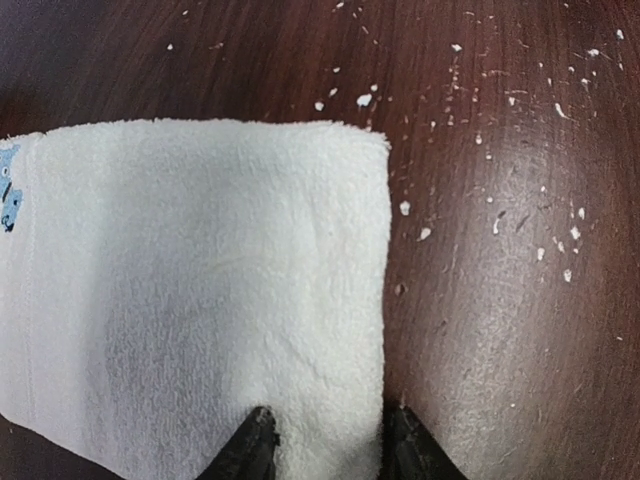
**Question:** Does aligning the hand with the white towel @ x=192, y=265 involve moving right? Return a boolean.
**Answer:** False

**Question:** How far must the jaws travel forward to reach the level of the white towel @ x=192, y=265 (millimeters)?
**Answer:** Roughly 26 mm.

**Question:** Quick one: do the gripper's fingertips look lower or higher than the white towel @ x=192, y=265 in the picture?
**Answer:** Lower.

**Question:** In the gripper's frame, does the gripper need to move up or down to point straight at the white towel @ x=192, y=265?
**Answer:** Up.

